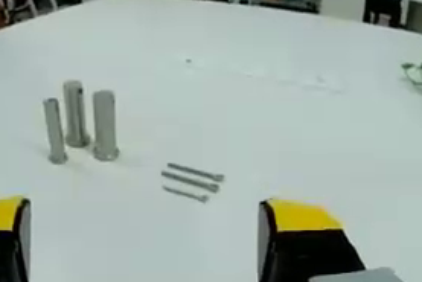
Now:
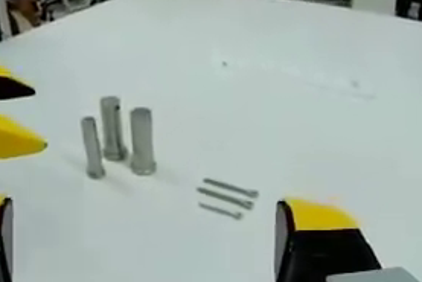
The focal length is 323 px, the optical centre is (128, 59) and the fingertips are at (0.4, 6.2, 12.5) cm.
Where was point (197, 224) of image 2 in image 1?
[162, 208]
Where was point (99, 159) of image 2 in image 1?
[62, 145]
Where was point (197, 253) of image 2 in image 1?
[163, 235]
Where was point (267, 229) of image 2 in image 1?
[239, 218]
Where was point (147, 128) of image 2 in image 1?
[109, 114]
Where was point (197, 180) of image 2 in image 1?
[161, 165]
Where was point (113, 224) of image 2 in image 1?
[76, 207]
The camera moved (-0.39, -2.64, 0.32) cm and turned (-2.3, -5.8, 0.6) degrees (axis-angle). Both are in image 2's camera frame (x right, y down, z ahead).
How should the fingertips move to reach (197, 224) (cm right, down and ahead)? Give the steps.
Match in image 1: (162, 208)
Lens distortion: too large to triangulate
Estimated depth ≈ 23.0 cm
Right of the camera ≈ 5.5 cm
Down from the camera ≈ 13.3 cm
From the fingertips = (right, down, depth) - fingertips = (5.5, 13.3, 23.0) - (0.4, 6.2, 12.5) = (5.1, 7.1, 10.5) cm
If I closed now, would that point be between the fingertips? no
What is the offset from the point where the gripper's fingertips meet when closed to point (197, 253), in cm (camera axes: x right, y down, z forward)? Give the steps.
Match in image 1: (163, 235)
Lens distortion: too large to triangulate
Estimated depth ≈ 20.3 cm
Right of the camera ≈ 5.1 cm
Down from the camera ≈ 14.4 cm
From the fingertips = (right, down, depth) - fingertips = (5.1, 14.4, 20.3) - (0.4, 6.2, 12.5) = (4.7, 8.2, 7.8) cm
If I closed now, would that point be between the fingertips? no
